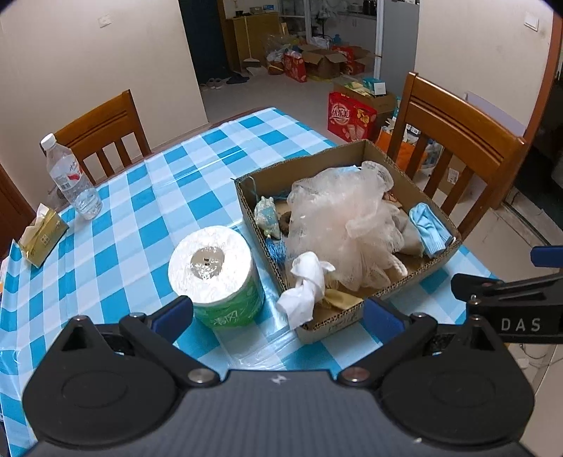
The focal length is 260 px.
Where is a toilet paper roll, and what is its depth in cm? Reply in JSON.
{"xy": [211, 264], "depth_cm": 27.0}
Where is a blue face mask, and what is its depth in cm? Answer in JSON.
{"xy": [429, 229], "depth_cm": 32.4}
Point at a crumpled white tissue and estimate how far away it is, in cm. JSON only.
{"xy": [306, 285], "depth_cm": 25.3}
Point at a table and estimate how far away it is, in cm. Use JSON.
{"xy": [170, 193], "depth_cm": 49.5}
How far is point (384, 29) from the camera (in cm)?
145.5
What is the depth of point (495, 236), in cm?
119.4
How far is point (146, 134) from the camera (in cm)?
180.8
